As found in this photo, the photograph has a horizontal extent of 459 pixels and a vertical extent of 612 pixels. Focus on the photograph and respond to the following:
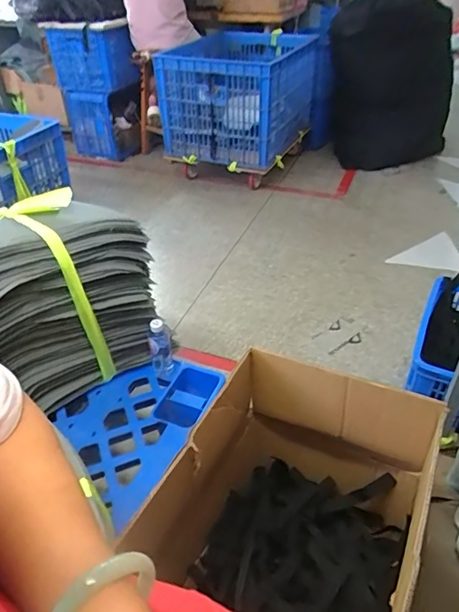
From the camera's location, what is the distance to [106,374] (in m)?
1.218

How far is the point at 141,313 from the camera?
118.7 cm

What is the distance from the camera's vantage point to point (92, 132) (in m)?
2.575

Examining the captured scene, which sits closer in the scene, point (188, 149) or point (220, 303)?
point (220, 303)

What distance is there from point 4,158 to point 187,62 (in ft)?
2.947

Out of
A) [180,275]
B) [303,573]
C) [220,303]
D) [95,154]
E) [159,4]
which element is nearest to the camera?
[303,573]

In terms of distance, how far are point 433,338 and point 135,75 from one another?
2.092 m

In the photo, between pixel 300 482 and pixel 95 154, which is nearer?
pixel 300 482

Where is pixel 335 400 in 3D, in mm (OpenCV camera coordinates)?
(185, 165, 817)

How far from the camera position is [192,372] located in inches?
51.18

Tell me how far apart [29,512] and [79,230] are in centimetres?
84.3

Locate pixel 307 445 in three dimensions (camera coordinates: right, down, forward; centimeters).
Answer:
(16.1, 28.8, 96.7)

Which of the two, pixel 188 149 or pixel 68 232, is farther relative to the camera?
pixel 188 149

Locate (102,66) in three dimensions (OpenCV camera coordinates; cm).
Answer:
(-62.8, -118.0, 231.5)

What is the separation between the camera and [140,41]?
7.590 ft

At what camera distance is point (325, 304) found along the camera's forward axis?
1.699 m

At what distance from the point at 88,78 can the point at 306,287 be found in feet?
5.445

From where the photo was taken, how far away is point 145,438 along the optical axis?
3.867 feet

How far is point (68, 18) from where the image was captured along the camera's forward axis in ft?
7.842

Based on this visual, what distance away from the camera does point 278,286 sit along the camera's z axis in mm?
1755

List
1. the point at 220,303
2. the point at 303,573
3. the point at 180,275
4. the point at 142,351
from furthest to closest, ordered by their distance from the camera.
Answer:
1. the point at 180,275
2. the point at 220,303
3. the point at 142,351
4. the point at 303,573

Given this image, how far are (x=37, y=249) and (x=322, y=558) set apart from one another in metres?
0.860

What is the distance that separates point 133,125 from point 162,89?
21.93 inches
